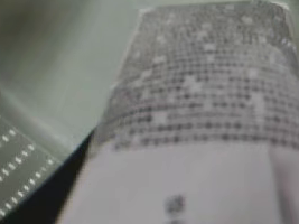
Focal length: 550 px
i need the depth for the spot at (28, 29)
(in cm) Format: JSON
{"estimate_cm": 31.5}
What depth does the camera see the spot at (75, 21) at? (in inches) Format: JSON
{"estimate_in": 12.2}
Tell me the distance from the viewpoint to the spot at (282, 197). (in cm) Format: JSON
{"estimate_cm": 7.2}
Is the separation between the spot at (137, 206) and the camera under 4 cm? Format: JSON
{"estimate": false}
